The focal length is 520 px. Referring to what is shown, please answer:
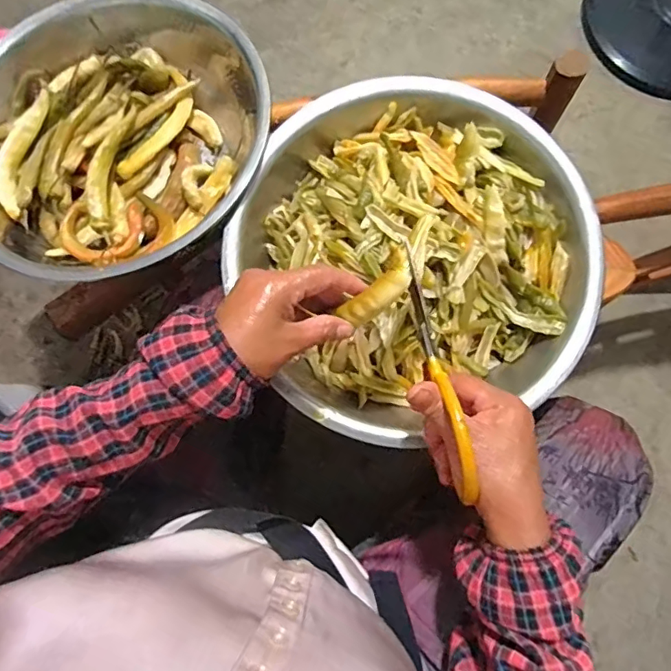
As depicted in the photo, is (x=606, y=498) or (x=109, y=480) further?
(x=606, y=498)

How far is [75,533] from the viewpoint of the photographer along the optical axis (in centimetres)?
44.9

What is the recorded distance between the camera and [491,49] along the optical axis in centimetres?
112.7

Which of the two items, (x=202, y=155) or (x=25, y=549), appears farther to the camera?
(x=202, y=155)

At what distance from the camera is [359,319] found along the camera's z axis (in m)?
0.402

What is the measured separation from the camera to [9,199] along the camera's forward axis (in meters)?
0.560

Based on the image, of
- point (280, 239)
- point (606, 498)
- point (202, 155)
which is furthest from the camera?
point (202, 155)

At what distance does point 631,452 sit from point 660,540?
551 mm

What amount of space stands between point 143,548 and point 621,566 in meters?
0.838

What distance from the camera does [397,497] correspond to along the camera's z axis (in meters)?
0.833

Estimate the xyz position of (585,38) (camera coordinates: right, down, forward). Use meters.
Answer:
(0.527, -0.628, 1.102)

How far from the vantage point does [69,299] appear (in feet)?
1.921

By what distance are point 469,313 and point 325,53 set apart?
2.834 feet

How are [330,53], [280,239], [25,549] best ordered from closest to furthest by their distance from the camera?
[25,549], [280,239], [330,53]

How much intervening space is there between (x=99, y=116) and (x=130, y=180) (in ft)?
0.294

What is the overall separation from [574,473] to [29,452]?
1.399 ft

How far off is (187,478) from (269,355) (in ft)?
0.624

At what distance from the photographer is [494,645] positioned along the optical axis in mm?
340

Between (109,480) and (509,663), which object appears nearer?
(509,663)

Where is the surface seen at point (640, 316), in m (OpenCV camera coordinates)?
(0.569, -0.035, 0.974)

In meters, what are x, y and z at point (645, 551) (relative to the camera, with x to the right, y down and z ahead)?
(0.521, 0.363, 0.876)

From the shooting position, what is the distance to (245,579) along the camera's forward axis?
327mm

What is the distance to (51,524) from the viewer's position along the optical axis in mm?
369
